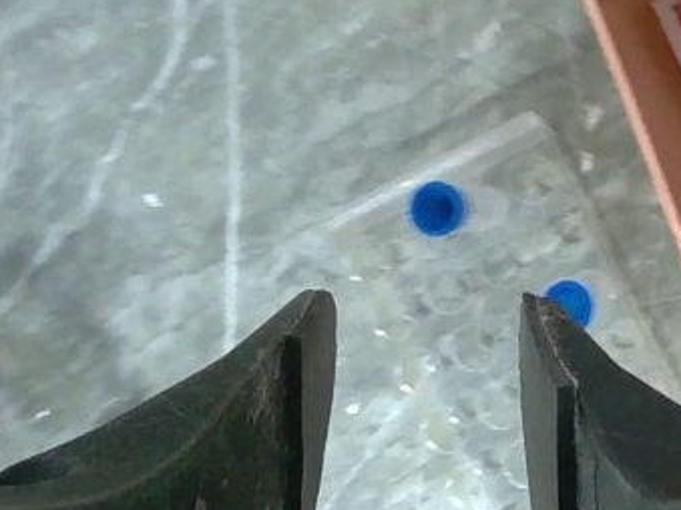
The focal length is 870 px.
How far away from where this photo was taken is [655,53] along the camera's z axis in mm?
260

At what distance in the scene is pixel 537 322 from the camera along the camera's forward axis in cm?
12.2

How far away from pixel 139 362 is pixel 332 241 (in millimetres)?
89

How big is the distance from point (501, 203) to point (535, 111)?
0.03 metres

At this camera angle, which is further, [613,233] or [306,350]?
[613,233]

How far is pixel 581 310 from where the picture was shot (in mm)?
266

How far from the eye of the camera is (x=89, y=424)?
35.0cm

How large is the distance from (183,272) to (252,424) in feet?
0.79

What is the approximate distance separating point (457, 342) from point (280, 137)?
9.6cm

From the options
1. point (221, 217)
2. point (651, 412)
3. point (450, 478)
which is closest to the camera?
point (651, 412)

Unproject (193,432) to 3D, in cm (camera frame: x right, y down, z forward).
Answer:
(-1.4, 1.7, 8.9)

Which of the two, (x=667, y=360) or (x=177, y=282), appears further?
(x=177, y=282)

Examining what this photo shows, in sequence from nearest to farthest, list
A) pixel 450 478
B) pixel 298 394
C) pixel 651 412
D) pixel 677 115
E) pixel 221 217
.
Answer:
pixel 651 412 → pixel 298 394 → pixel 677 115 → pixel 450 478 → pixel 221 217

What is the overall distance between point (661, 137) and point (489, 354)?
92 mm

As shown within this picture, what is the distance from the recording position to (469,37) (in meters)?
0.29

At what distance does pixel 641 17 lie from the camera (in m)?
0.26

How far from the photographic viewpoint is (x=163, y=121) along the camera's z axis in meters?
0.33

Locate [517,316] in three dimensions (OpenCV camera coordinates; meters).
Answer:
(0.060, 0.020, 0.288)

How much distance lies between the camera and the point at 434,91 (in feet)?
0.97

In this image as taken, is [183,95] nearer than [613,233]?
No

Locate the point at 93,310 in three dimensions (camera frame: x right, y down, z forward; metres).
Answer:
(-0.092, 0.020, 0.347)

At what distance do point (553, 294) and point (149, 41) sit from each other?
0.583ft

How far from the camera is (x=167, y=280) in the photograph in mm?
336
